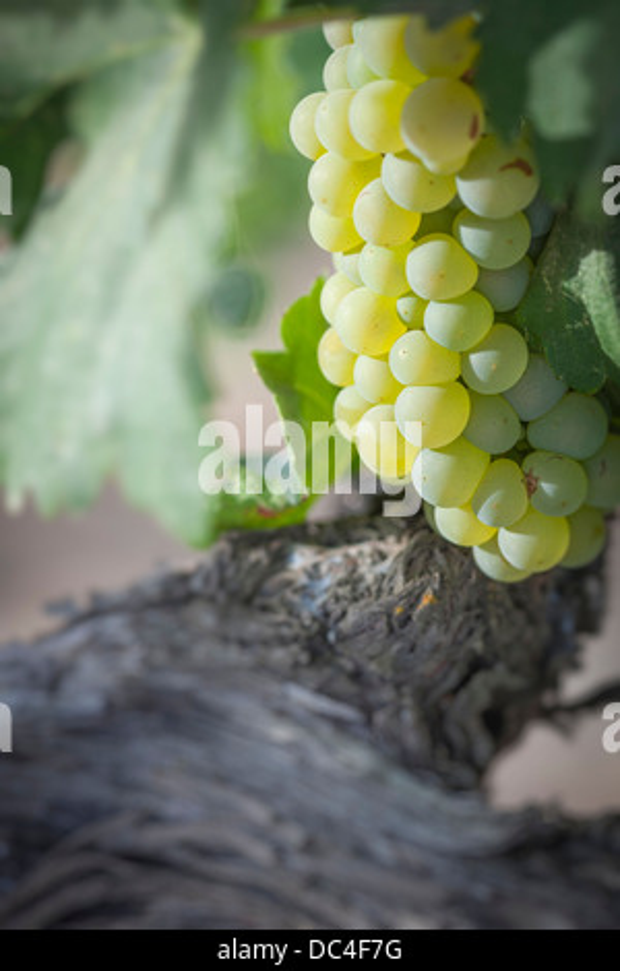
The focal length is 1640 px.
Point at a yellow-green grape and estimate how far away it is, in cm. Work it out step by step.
Position in the image: (443, 120)
Edge pixels: (428, 162), (455, 81)
Size in the image = √((455 - 428)² + (162 - 81)²) = 85 px
Real size ≈ 1.5 cm
Depth = focal length × real size / size in the image = 1640 × 1.5 / 85 = 28.9 cm
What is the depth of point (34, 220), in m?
0.31
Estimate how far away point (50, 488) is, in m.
0.29
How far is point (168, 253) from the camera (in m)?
0.28
